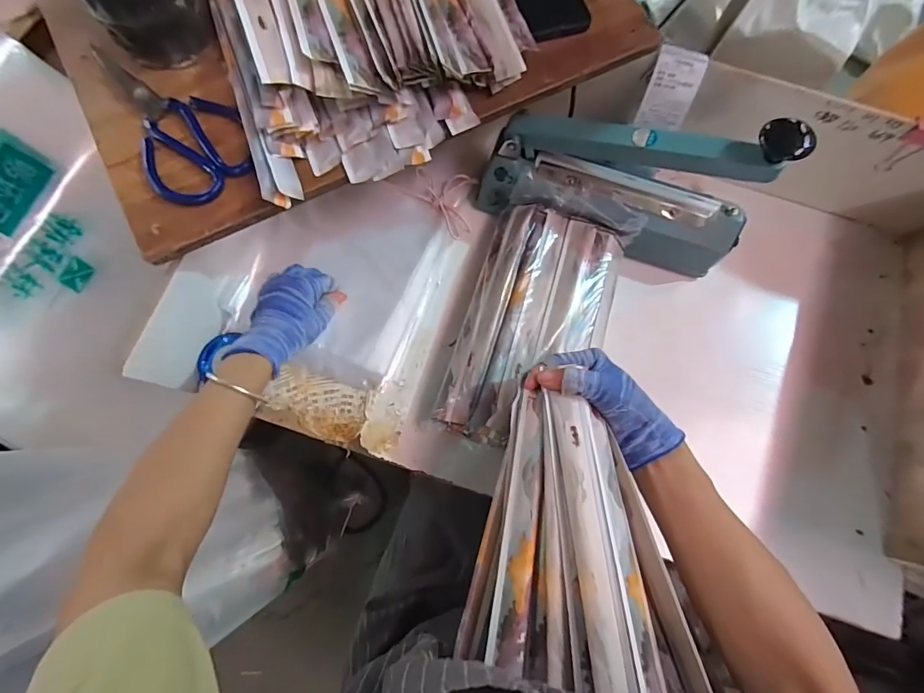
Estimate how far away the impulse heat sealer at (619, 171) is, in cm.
45.6
